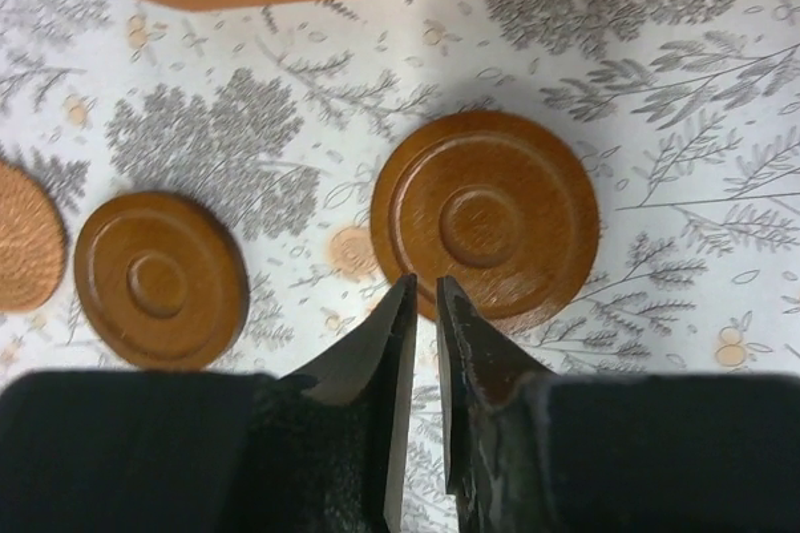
Which side of centre would the woven coaster seen at <32, 241> appear on in a copy of this photo wrongly mirrored left-to-right once, right or left?
=> right
If the woven coaster seen at <32, 241> were pushed a little toward the right edge of the frame, would it get farther from the centre?
=> no
